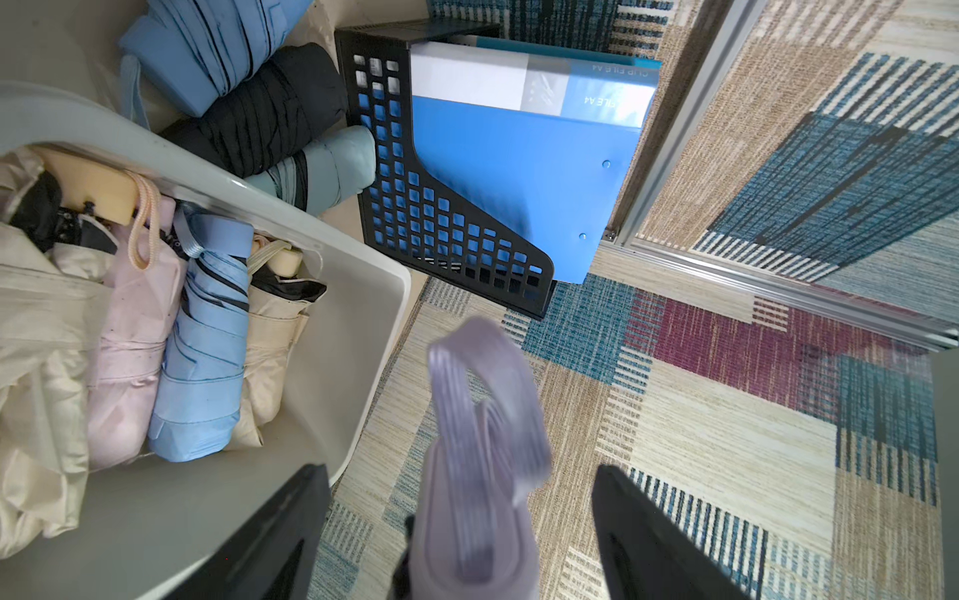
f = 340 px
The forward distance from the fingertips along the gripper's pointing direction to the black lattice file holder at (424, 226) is 352 mm.
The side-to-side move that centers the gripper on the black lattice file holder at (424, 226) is 50 mm to the left.
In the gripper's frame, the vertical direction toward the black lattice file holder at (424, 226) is down.
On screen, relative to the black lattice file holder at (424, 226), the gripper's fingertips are lower.
